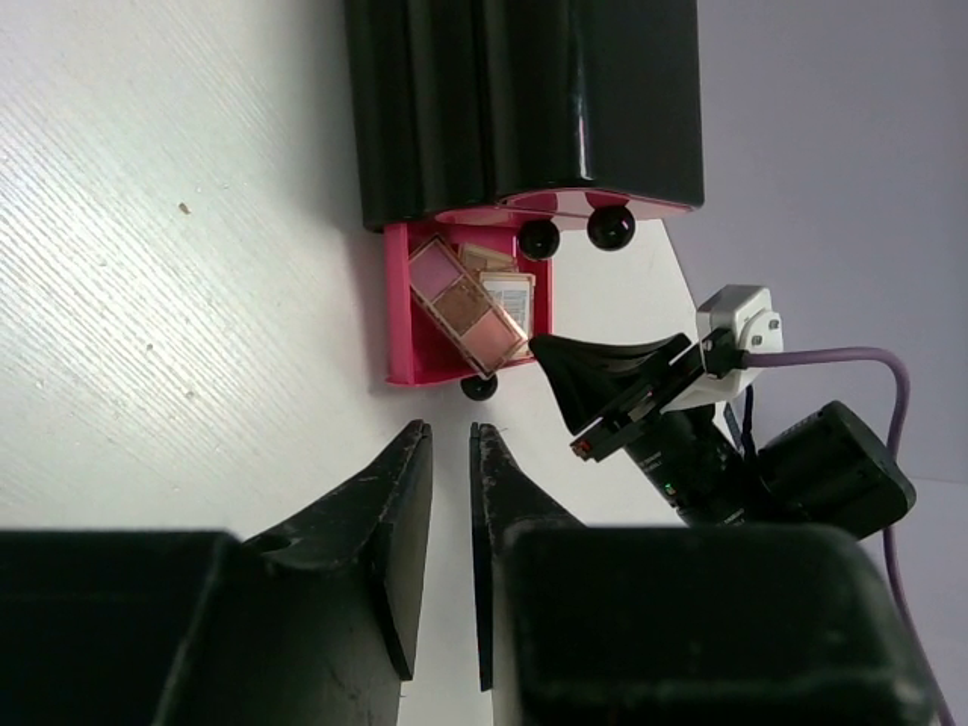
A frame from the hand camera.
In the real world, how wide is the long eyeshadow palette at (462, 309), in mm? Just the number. 45
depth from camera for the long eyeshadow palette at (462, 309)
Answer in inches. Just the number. 17.1
